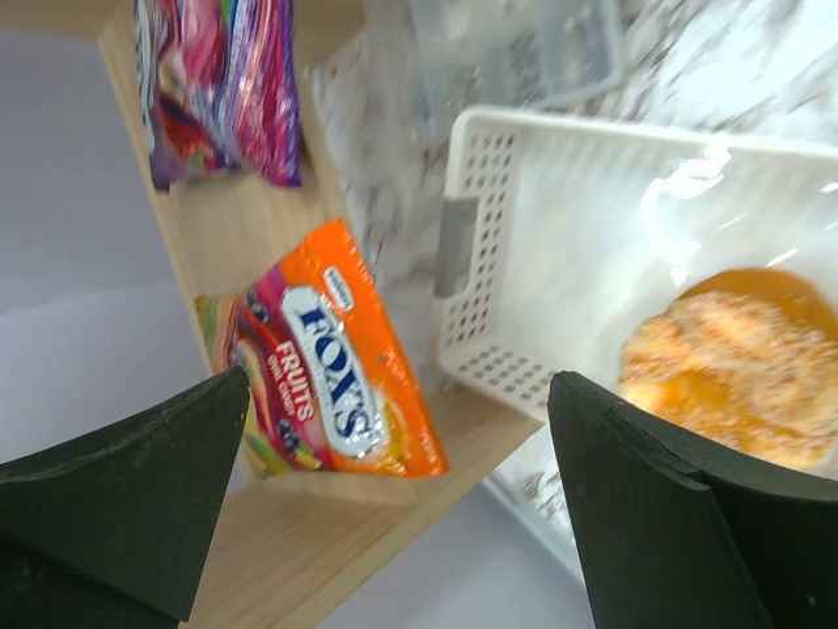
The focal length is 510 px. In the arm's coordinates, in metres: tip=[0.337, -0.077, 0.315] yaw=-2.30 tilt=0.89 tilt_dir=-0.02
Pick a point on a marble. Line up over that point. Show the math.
Marble: at (728, 66)
Going straight down, the gripper lands at: (668, 269)
Gap right in the picture ≈ 0.024 m
Gap up in the picture ≈ 0.132 m
Picture right, in the arm's axes = (cos(yaw), sin(yaw)) = (cos(-2.30), sin(-2.30)) = (-0.666, -0.746)
Picture up, in the arm's axes = (-sin(yaw), cos(yaw)) = (0.746, -0.666)
Move = gap right · picture right + gap up · picture up = 0.024 · (-0.666, -0.746) + 0.132 · (0.746, -0.666) = (0.082, -0.106) m
Target = tip + move = (0.337, -0.077) + (0.082, -0.106) = (0.419, -0.183) m
Length of the move = √(0.082² + (-0.106)²) = 0.134 m
Lined up before moving (within 0.02 m)? 0.134 ≥ 0.02, so no
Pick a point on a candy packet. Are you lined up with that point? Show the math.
Candy packet: at (338, 405)
Going straight down, the gripper lands at: (668, 269)
Gap right in the picture ≈ -0.106 m
Gap up in the picture ≈ -0.057 m
Picture right, in the arm's axes = (cos(yaw), sin(yaw)) = (cos(-2.30), sin(-2.30)) = (-0.666, -0.746)
Picture up, in the arm's axes = (-sin(yaw), cos(yaw)) = (0.746, -0.666)
Move = gap right · picture right + gap up · picture up = -0.106 · (-0.666, -0.746) + (-0.057) · (0.746, -0.666) = (0.028, 0.117) m
Target = tip + move = (0.337, -0.077) + (0.028, 0.117) = (0.365, 0.040) m
Length of the move = √(0.028² + 0.117²) = 0.120 m
Lined up (within 0.02 m)? 0.120 ≥ 0.02, so no
